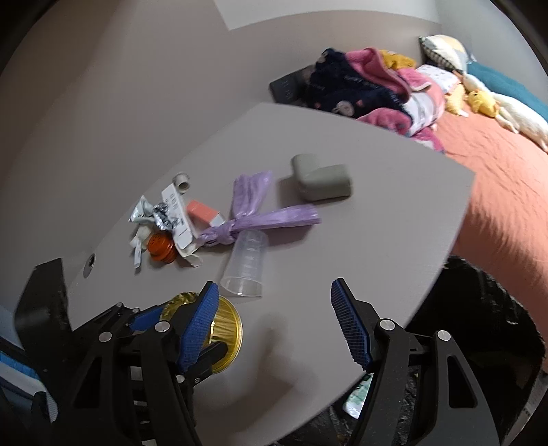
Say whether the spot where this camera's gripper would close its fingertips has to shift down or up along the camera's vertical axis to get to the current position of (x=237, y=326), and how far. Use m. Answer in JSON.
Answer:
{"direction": "down", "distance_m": 0.042}

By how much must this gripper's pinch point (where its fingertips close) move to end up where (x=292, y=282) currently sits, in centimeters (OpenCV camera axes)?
(1.6, 1.2, 6.4)

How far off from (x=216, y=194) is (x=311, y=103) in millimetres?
378

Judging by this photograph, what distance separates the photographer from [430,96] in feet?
1.492

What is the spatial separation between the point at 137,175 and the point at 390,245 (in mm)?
477

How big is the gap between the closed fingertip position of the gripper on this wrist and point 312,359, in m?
0.078

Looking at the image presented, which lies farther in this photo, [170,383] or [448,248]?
[448,248]

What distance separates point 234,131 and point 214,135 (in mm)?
56

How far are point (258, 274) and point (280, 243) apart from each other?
0.042 meters

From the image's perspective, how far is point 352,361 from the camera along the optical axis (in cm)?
13.7

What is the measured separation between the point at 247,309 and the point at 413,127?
2.031 feet

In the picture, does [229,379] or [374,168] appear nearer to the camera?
[229,379]

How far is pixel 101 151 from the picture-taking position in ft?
0.962

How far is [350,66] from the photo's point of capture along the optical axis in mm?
360

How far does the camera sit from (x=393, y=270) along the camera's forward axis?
0.544ft

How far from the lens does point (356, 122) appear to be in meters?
0.299

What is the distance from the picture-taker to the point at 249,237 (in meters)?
0.207

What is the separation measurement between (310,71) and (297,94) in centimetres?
8.7

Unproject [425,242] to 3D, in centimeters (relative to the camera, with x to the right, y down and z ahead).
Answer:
(14.8, 1.1, 16.6)

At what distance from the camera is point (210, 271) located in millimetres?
230

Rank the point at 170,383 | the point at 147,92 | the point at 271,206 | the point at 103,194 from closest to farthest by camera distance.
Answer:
the point at 170,383, the point at 271,206, the point at 147,92, the point at 103,194

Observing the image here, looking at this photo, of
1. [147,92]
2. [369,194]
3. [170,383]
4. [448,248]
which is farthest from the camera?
[147,92]

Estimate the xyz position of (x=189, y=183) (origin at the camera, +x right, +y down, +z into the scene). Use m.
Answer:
(-0.146, -0.082, 0.334)

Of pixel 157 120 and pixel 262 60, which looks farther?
pixel 262 60

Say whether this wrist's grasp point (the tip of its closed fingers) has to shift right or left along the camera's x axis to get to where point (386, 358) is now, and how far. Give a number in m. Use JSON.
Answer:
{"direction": "right", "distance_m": 0.038}

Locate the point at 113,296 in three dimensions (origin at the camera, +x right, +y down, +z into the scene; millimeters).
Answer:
(-269, 110, 264)

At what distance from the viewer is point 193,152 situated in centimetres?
42.2
